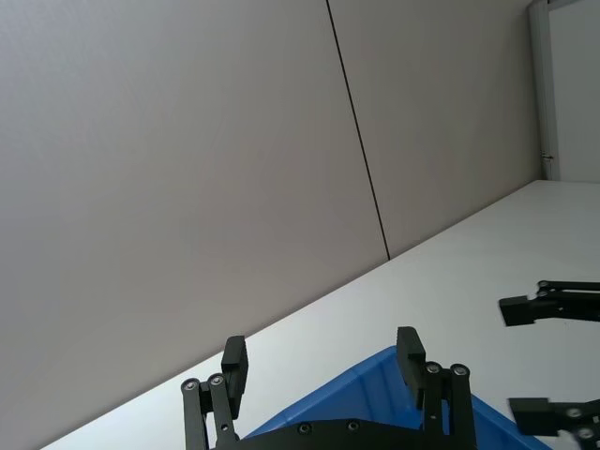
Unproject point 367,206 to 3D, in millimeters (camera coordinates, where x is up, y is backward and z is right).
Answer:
(21, -621, 111)

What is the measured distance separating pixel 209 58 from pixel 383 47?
0.284m

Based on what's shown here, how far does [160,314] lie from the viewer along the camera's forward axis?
0.484 m

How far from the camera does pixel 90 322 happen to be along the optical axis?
1.460 ft

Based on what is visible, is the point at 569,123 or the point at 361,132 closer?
the point at 361,132

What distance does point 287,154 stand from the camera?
21.32 inches

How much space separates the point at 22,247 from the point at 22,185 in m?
0.068

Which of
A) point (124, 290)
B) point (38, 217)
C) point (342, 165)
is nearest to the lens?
point (38, 217)

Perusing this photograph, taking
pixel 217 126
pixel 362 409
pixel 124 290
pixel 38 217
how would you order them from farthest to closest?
pixel 217 126
pixel 124 290
pixel 38 217
pixel 362 409

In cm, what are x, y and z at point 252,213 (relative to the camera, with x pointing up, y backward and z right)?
(0.9, -52.8, -7.0)

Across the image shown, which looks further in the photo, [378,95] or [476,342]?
[378,95]

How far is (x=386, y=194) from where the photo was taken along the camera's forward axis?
63.5 cm

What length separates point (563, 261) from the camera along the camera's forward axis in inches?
20.17

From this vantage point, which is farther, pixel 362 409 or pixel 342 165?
pixel 342 165

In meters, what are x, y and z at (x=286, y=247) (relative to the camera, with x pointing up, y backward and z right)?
(-0.042, -0.560, -0.023)

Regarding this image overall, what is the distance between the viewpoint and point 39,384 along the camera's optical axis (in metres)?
0.428

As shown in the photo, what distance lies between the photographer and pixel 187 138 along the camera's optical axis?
475mm

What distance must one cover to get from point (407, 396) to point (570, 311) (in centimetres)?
17.4

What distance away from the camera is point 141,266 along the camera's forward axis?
0.465 metres

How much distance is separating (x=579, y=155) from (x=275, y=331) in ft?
2.236

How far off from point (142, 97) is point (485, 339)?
49.1 centimetres

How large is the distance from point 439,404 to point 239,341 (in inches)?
3.45

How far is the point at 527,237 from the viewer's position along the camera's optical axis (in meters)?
0.598
